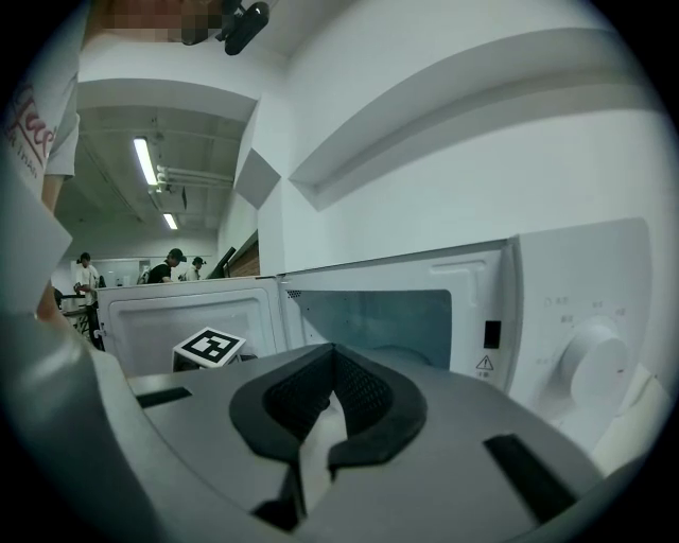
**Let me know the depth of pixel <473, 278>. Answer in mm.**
About 98 mm.

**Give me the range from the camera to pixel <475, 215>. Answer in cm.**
About 33.0 cm.

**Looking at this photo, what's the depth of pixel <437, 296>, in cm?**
About 33.8 cm.

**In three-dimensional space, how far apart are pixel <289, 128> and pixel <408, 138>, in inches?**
About 26.8 in.

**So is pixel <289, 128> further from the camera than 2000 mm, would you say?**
No.

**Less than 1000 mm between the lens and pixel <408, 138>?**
Yes.

